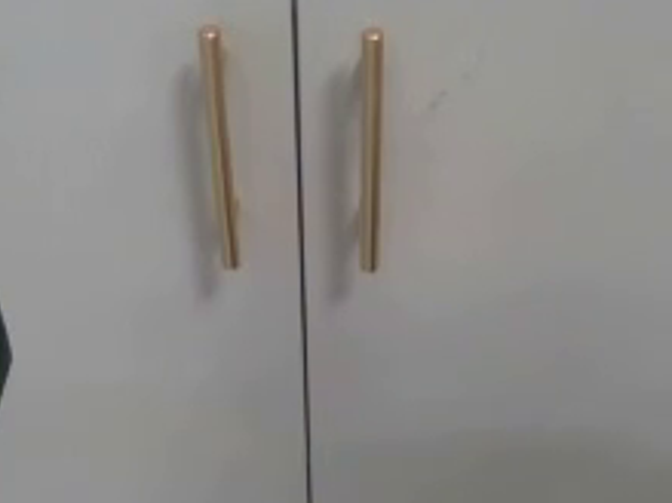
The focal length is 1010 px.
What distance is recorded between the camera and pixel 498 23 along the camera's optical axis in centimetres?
52.7

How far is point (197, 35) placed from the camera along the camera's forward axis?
51.1 centimetres

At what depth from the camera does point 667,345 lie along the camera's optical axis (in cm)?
66.8

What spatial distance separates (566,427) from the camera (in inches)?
28.50

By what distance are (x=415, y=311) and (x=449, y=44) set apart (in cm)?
19.1

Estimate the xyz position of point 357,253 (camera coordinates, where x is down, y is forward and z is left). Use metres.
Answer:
(0.002, 0.626, -0.012)

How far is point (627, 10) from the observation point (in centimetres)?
52.0

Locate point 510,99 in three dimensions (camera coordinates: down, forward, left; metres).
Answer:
(-0.081, 0.555, -0.094)

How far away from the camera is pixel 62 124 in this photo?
57.2 cm

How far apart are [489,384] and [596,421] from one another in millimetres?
89

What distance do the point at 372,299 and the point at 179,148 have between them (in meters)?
0.16

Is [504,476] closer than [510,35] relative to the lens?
No

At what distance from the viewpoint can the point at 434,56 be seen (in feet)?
1.77

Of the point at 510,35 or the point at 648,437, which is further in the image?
the point at 648,437

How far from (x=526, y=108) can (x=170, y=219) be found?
0.22 m

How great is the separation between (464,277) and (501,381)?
10.2 cm

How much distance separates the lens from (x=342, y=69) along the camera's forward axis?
0.55 meters

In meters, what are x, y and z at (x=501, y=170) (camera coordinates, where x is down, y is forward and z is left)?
(-0.046, 0.585, -0.095)

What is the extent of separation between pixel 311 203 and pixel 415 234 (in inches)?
2.66

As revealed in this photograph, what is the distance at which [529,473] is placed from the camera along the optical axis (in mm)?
759
